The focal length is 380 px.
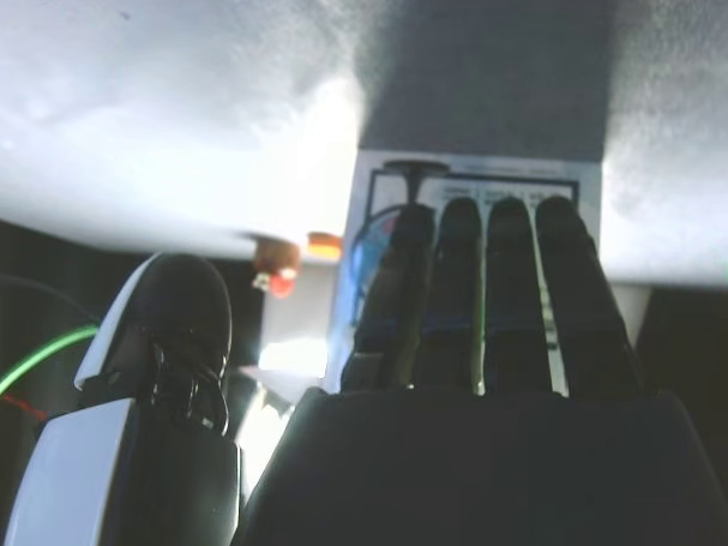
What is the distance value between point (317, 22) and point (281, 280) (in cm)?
40.9

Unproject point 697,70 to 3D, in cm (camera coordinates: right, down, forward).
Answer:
(12.4, -7.6, 12.8)

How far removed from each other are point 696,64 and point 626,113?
0.109 ft

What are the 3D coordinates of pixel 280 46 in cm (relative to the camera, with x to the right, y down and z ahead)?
(-3.3, -9.1, 15.2)

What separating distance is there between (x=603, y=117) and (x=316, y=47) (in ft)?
0.428

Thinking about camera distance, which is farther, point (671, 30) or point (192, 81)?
point (192, 81)

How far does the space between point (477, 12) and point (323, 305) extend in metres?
0.580

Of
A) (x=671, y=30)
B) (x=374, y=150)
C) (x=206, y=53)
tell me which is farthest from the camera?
(x=374, y=150)

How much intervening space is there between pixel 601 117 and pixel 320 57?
128mm

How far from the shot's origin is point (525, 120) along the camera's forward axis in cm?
17.6

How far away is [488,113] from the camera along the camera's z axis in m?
0.175

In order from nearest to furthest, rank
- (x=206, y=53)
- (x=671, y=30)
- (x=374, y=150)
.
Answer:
(x=671, y=30), (x=206, y=53), (x=374, y=150)

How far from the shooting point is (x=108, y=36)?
159mm

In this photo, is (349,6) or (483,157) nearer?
(349,6)

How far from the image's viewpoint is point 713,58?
0.122m

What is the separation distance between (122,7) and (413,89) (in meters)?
0.116

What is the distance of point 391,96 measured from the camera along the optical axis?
17.4cm

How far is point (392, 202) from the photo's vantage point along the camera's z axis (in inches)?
8.54

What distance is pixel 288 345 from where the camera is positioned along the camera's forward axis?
0.697 meters

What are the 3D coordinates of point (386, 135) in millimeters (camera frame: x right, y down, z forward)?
(13, -75, 207)

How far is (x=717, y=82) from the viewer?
0.132 meters

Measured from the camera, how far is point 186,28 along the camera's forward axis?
149mm
